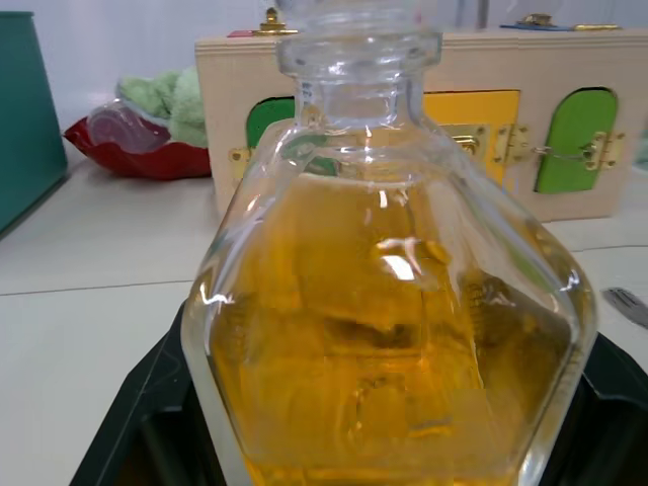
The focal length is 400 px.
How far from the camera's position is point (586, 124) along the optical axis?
0.281 meters

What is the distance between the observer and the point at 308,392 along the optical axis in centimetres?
7.3

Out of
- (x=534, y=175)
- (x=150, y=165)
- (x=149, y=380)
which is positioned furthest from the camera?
(x=150, y=165)

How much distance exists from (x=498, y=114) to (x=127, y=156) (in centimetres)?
31.3

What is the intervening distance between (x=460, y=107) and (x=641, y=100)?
137mm

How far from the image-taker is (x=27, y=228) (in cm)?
32.1

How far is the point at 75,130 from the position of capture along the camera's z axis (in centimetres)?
37.9

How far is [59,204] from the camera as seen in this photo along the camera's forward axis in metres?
0.368

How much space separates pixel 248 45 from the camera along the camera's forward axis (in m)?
0.235

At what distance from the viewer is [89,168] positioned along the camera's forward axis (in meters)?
0.459

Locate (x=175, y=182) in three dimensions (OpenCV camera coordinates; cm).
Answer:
(-15.2, -6.1, 41.2)

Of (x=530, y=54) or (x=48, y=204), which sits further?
(x=48, y=204)

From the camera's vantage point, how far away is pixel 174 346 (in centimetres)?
7.1

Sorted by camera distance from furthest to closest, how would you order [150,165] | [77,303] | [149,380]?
1. [150,165]
2. [77,303]
3. [149,380]

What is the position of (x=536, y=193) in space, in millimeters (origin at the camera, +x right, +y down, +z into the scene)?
(163, -36, 301)

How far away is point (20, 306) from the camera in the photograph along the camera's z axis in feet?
0.748

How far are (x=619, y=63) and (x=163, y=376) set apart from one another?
0.335 meters

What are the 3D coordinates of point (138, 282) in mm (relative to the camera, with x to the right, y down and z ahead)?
(-115, 26, 248)

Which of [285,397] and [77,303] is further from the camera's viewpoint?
[77,303]

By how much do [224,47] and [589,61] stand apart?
0.788 ft

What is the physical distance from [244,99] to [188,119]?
0.434 ft

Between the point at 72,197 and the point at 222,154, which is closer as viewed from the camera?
the point at 222,154
